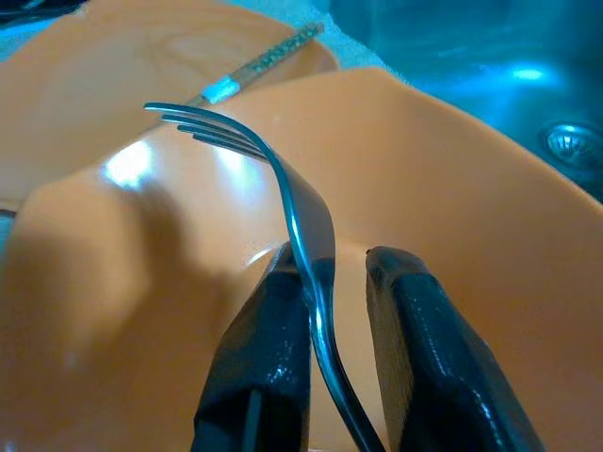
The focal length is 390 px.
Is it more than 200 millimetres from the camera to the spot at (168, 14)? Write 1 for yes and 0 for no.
1

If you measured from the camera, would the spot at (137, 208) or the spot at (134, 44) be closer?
the spot at (137, 208)

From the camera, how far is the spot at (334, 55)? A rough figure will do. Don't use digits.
two hundred ninety-three millimetres

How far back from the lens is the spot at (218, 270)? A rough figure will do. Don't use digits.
one hundred eighty-one millimetres

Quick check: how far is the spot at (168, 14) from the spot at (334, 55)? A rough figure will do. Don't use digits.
one hundred forty-six millimetres

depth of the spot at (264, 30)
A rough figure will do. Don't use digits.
three hundred seven millimetres

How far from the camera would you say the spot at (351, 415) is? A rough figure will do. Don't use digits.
seventy-one millimetres

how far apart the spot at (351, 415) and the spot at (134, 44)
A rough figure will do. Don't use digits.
three hundred twenty-three millimetres

